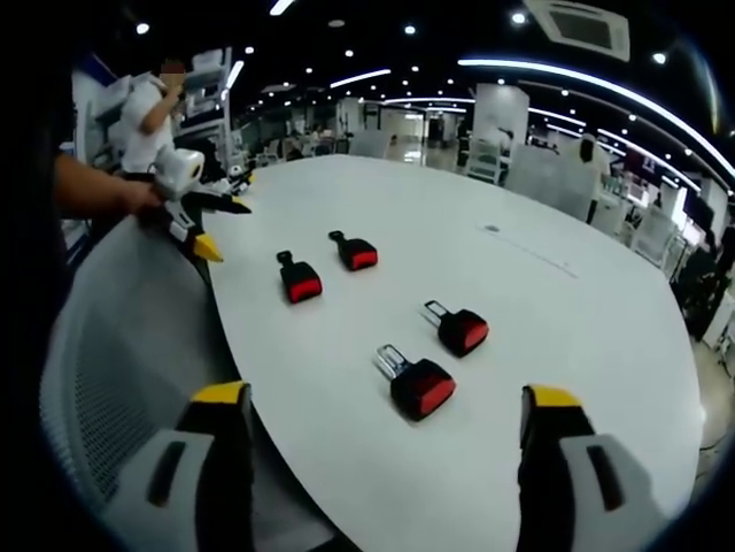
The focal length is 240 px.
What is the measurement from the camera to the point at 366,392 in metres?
0.223

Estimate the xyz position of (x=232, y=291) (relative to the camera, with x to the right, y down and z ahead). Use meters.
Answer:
(-0.230, 0.016, 0.344)

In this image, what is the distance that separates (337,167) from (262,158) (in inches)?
164.25

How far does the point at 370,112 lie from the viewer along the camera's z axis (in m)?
5.136

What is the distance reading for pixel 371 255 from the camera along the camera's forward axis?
0.395 metres

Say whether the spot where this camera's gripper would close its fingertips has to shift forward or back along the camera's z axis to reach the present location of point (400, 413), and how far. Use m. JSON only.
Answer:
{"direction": "forward", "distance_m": 0.078}

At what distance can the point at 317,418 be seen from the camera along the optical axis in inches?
7.76

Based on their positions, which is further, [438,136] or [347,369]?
[438,136]

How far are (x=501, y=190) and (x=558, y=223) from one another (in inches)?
14.88

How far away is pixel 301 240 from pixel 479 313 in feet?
1.205

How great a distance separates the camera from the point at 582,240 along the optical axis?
0.569m

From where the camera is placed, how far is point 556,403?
70mm

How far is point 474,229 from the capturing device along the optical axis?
1.831ft

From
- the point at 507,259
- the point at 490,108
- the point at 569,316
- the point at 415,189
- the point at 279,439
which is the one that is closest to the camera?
the point at 279,439

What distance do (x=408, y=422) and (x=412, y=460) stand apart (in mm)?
38

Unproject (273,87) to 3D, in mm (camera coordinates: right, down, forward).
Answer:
(-2602, -4970, 4363)

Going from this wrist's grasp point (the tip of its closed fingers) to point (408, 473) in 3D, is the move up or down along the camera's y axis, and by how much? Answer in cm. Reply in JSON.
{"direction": "down", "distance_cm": 9.8}

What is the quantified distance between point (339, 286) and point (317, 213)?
13.28 inches

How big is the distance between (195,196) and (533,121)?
649.6 centimetres

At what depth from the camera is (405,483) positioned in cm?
14.7

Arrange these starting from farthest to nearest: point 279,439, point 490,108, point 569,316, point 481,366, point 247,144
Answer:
point 247,144 > point 490,108 > point 569,316 > point 481,366 > point 279,439

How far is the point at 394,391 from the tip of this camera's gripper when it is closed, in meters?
0.093

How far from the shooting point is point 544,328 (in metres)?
0.287

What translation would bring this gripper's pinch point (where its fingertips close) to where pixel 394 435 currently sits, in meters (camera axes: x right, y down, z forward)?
(0.013, 0.075, 0.060)

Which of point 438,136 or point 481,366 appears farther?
point 438,136

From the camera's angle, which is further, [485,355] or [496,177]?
[496,177]

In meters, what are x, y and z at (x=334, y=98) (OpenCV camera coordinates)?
(-1.065, -4.836, 5.035)
